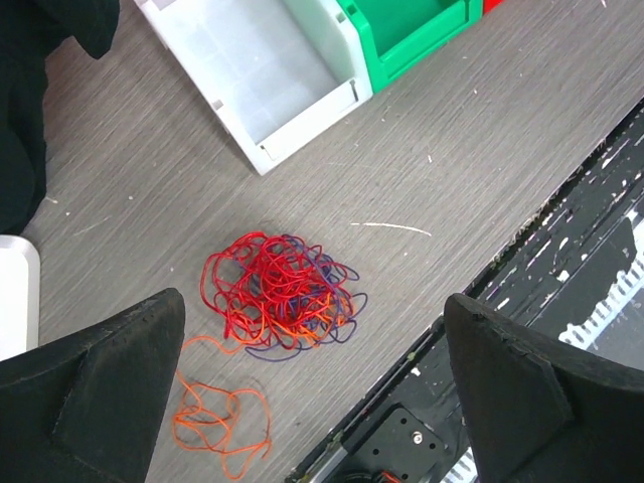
The nearer to the camera, of pixel (203, 306) and pixel (147, 324), is pixel (147, 324).
Of the two, pixel (293, 143) and pixel (24, 155), the one nearest the camera is pixel (24, 155).
The camera is separated from pixel (160, 187) by 389 mm.
The segment joining pixel (203, 306) and pixel (160, 187) has a length of 114 mm.
A straight line from pixel (24, 155) to pixel (522, 166) would be 422 mm long.
